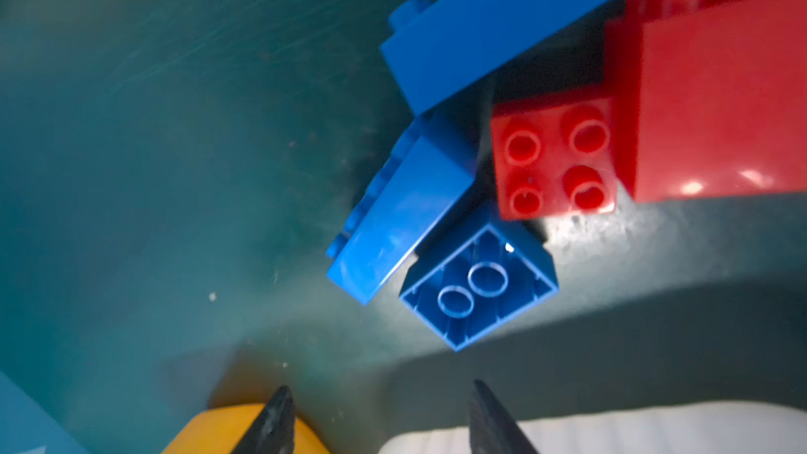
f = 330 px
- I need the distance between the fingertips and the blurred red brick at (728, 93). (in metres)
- 0.107 meters
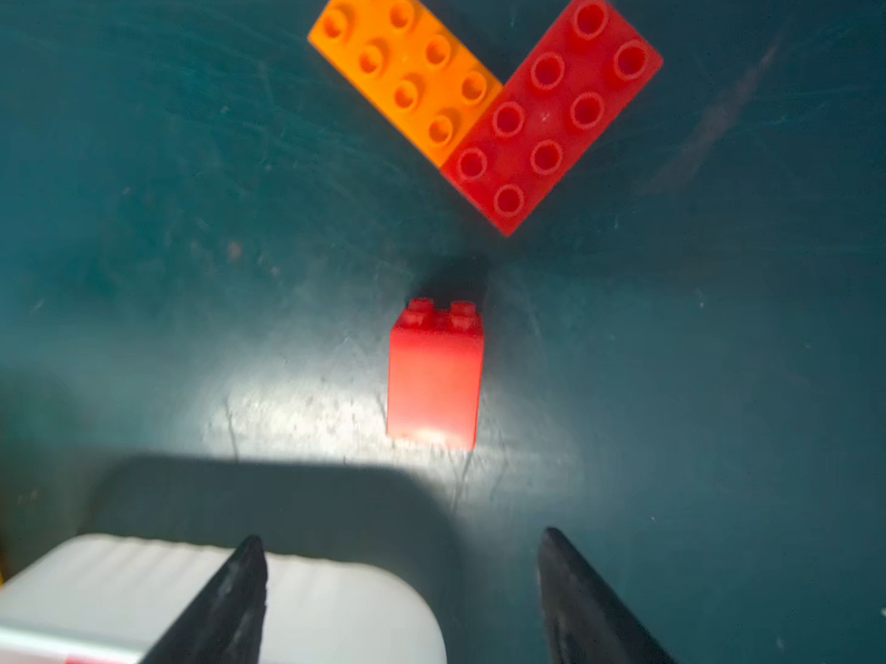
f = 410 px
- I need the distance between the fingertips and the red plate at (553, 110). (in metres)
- 0.126 meters
